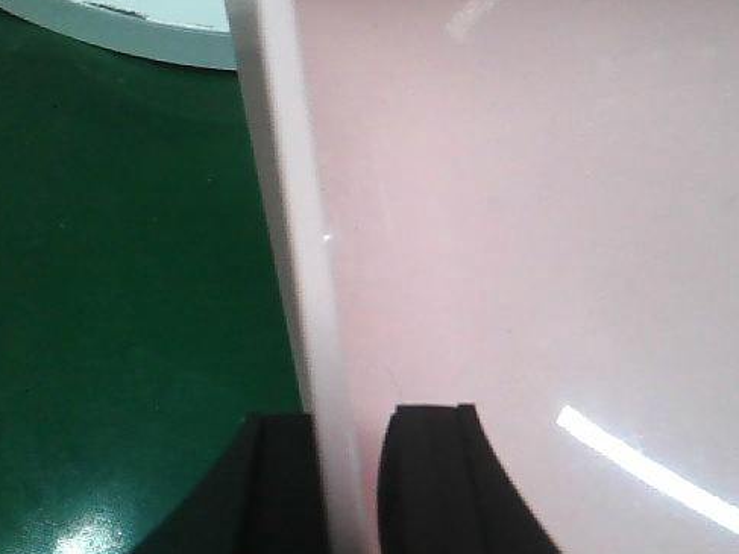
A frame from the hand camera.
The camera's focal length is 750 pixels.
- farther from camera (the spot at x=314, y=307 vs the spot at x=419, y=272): the spot at x=419, y=272
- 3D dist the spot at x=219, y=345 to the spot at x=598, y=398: 21.7 cm
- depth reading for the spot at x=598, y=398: 19.7 cm
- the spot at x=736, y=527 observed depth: 19.1 cm
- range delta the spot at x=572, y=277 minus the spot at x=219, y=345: -16.2 cm
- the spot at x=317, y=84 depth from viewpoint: 20.3 cm
